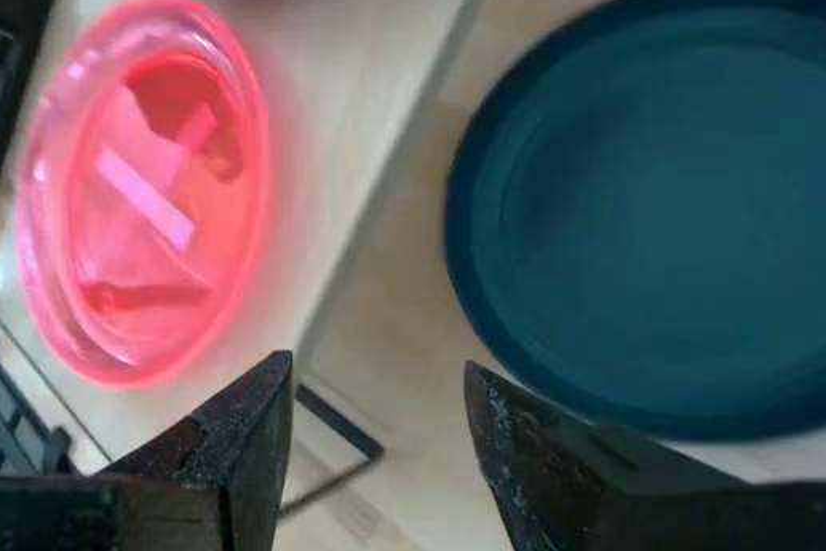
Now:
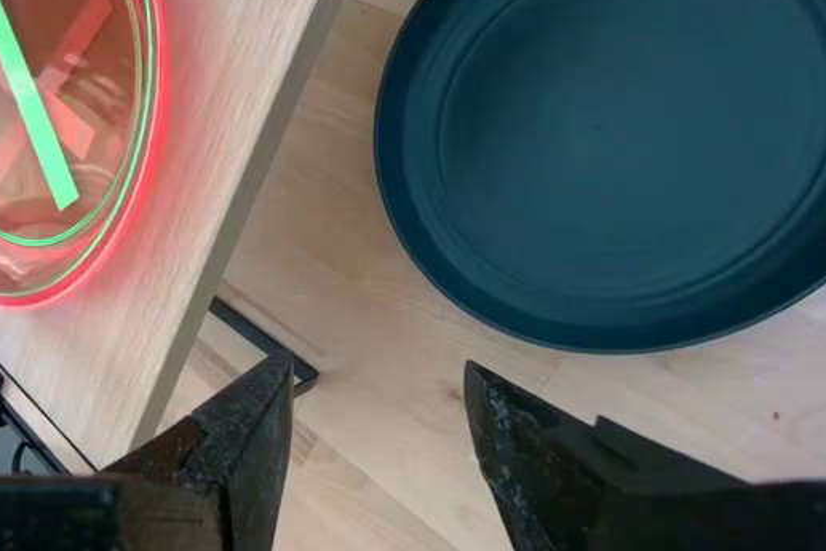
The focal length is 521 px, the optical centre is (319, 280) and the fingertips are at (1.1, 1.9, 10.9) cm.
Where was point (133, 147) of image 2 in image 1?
[238, 244]
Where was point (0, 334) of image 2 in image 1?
[94, 407]
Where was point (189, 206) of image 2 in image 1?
[283, 299]
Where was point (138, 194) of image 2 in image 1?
[238, 287]
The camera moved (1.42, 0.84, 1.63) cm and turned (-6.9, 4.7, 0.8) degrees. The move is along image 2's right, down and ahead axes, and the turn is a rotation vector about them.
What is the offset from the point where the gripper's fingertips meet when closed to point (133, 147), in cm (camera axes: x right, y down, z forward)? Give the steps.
In image 1: (238, 244)
Lens distortion: small
Without the rotation = (238, 244) rotated by (6.9, -4.7, -0.8) degrees = (191, 180)
Disparity in x = 191 − 133 = 58 px
Pixels from centre = 191 − 319 = -128 px
Depth = (focal length × move right − pixels from centre × move ahead) ÷ disparity = (521 × 1.42 − (-128) × 1.63) ÷ 58 = (739.82 − (-208.64)) ÷ 58 = 948.46 ÷ 58 = 16.4 cm
Right of the camera = (x − centre x) × depth ÷ focal length = (133 − 319) × 16.4 ÷ 521 = -5.9 cm
Down from the camera = (y − centre y) × depth ÷ focal length = (147 − 280) × 16.4 ÷ 521 = -4.2 cm
Offset = (right, down, depth) − fingertips = (-5.9, -4.2, 16.4) − (1.1, 1.9, 10.9) = (-7.0, -6.1, 5.5) cm
If I closed now, would that point be between the fingertips? no
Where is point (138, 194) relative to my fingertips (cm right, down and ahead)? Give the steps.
In image 1: (238, 287)
Lens distortion: small
Without the rotation = (238, 287) rotated by (6.9, -4.7, -0.8) degrees = (193, 225)
Disparity in x = 193 − 138 = 55 px
Pixels from centre = 193 − 319 = -126 px
Depth = (focal length × move right − pixels from centre × move ahead) ÷ disparity = (521 × 1.42 − (-126) × 1.63) ÷ 55 = (739.82 − (-205.38)) ÷ 55 = 945.2 ÷ 55 = 17.2 cm
Right of the camera = (x − centre x) × depth ÷ focal length = (138 − 319) × 17.2 ÷ 521 = -6.0 cm
Down from the camera = (y − centre y) × depth ÷ focal length = (194 − 280) × 17.2 ÷ 521 = -2.8 cm
Offset = (right, down, depth) − fingertips = (-6.0, -2.8, 17.2) − (1.1, 1.9, 10.9) = (-7.1, -4.7, 6.3) cm
If I closed now, would that point be between the fingertips? no
